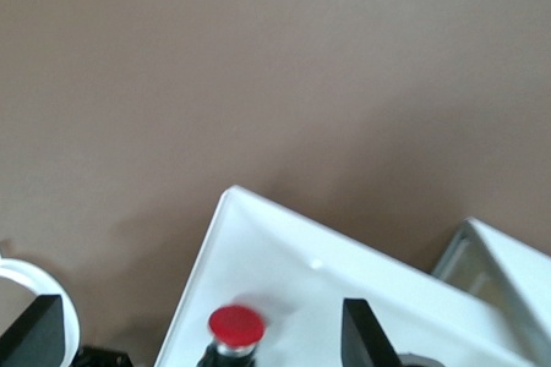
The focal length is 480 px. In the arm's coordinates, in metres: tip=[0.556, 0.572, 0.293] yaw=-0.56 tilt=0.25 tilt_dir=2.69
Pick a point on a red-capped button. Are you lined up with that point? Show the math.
Red-capped button: pixel (236, 326)
Spot straight below the gripper: (300, 156)
Gap right in the image ≈ -0.022 m
Gap up in the image ≈ -0.082 m
Image right, in the arm's axes = (cos(yaw), sin(yaw)) = (cos(-0.56), sin(-0.56)) = (0.847, -0.531)
Image up, in the arm's axes = (-sin(yaw), cos(yaw)) = (0.531, 0.847)
Move = gap right · image right + gap up · image up = -0.022 · (0.847, -0.531) + (-0.082) · (0.531, 0.847) = (-0.062, -0.058) m
Target = tip + move = (0.556, 0.572) + (-0.062, -0.058) = (0.494, 0.514) m
Distance to move = √((-0.062)² + (-0.058)²) = 0.085 m
Lined up (within 0.02 m)? 0.085 ≥ 0.02, so no
